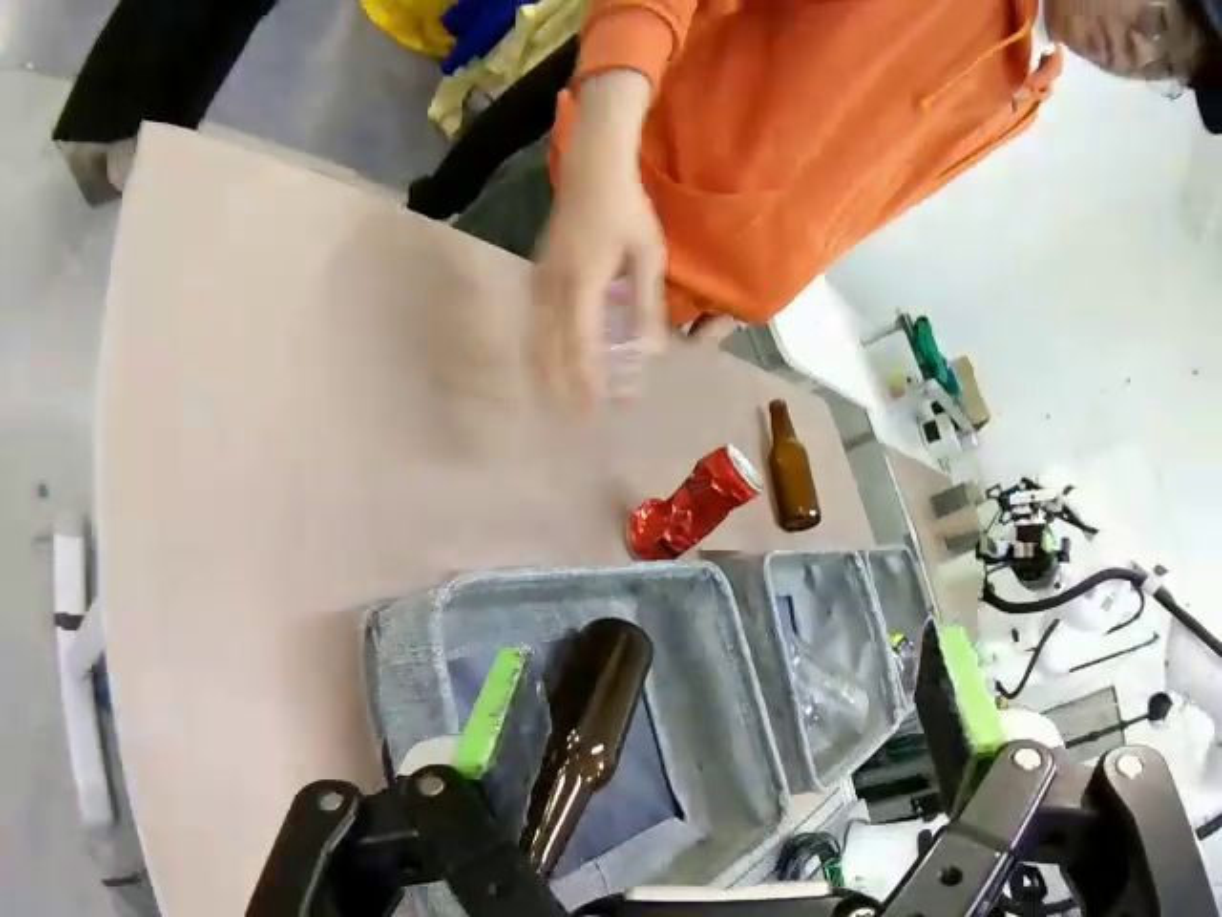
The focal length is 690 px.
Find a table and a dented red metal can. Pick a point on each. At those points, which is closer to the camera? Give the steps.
Table: at (289, 480), depth ≈ 36.9 cm
Dented red metal can: at (692, 507), depth ≈ 57.2 cm
Comparison: 36.9 < 57.2
Answer: table
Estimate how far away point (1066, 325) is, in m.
2.937
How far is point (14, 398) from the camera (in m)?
0.836
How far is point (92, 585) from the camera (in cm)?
85.8
